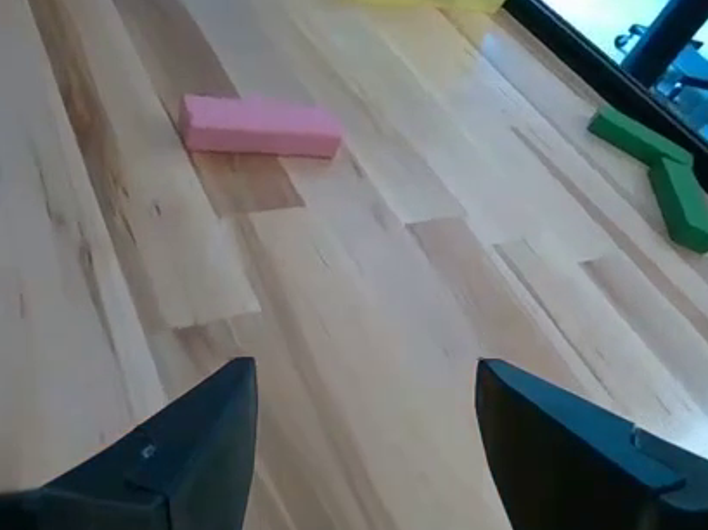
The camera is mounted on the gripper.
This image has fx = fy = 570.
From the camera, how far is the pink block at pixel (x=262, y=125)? 26.1 centimeters
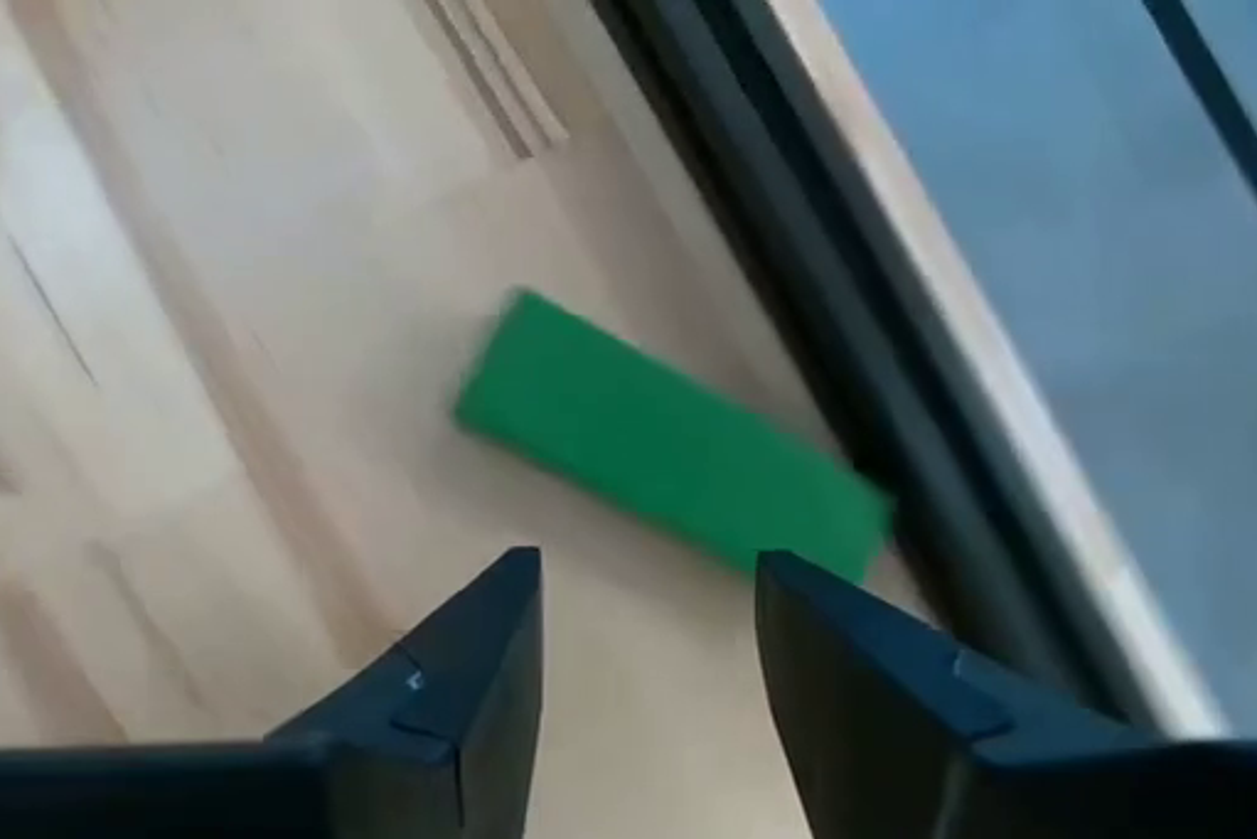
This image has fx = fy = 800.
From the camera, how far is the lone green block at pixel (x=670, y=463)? 13.0 centimeters
